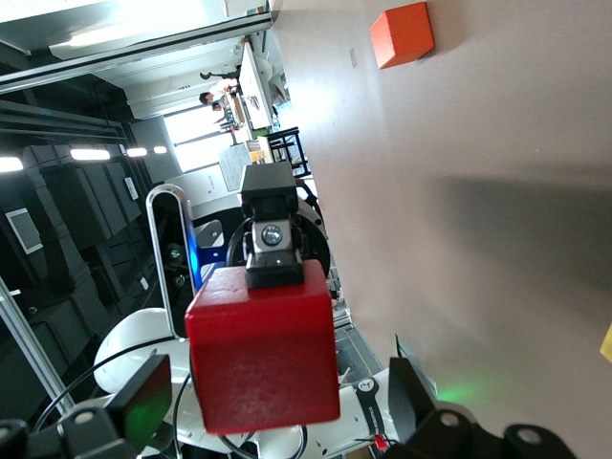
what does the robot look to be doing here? It looks like a block handling task, such as picking up or stacking colored blocks.
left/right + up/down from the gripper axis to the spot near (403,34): right: 11.5 cm / up: 24.2 cm
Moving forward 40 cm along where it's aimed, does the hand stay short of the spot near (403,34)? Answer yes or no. no
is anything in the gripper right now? A red block is between the gripper's fingers, but it's not clear whether they're gripping it.
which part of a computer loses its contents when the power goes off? RAM
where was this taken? Indoors, in what looks like a lab or workshop, with a plain, smooth beige-grey surface on one side.
